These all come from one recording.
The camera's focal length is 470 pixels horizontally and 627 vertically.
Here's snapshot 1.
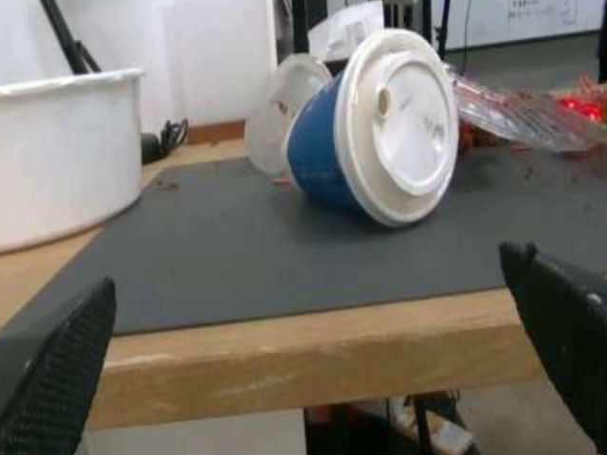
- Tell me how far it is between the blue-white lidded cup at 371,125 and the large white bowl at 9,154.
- 269 mm
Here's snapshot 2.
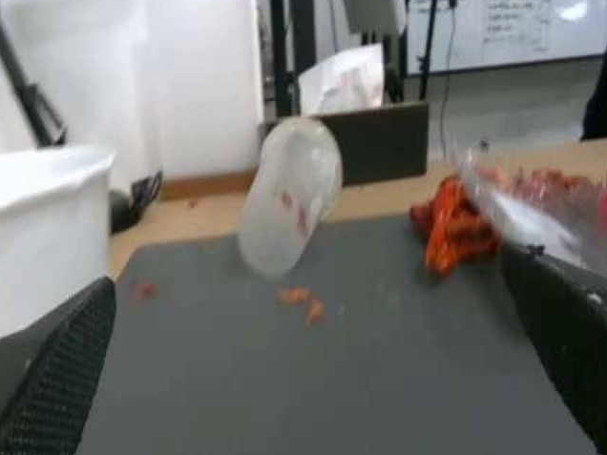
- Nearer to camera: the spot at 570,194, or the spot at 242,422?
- The spot at 242,422
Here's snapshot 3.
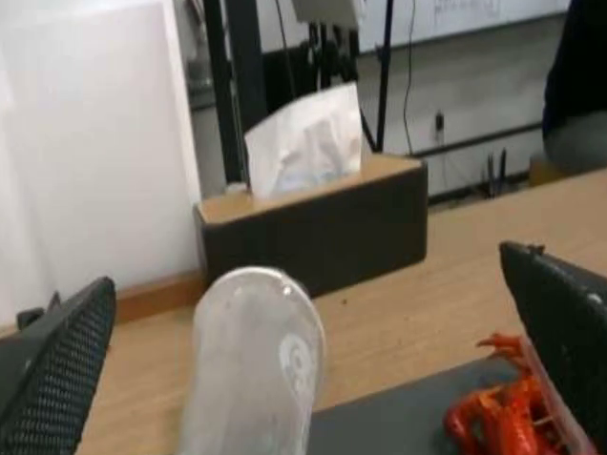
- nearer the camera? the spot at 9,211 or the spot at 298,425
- The spot at 298,425
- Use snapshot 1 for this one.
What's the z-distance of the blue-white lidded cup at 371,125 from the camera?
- 263 mm
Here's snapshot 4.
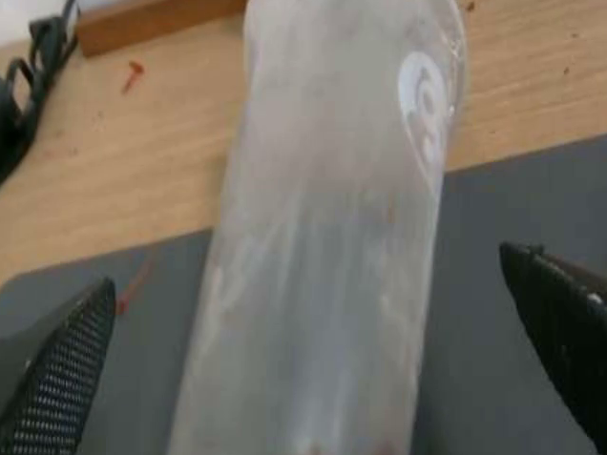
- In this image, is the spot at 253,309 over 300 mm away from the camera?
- Nope
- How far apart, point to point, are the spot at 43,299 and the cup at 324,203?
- 169 mm
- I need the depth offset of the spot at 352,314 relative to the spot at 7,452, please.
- 50 mm
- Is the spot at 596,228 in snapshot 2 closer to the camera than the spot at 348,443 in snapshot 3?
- Nope
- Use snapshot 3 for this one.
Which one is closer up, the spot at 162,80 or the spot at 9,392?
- The spot at 9,392
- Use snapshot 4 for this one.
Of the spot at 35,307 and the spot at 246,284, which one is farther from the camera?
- The spot at 35,307
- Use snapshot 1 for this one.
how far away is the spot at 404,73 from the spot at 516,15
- 2620 mm
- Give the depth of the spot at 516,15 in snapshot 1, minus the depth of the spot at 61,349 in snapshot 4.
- 2458 mm
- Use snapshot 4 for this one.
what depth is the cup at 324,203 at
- 131 mm
